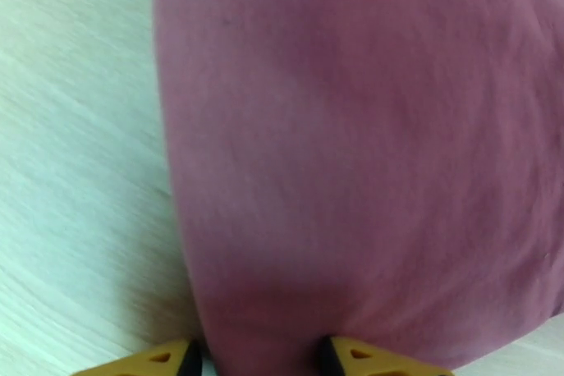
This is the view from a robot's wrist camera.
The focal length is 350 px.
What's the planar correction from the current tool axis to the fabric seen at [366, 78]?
Go 2.3 centimetres to the right and 7.2 centimetres up.
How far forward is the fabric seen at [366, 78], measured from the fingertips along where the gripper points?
Around 2.0 centimetres forward.
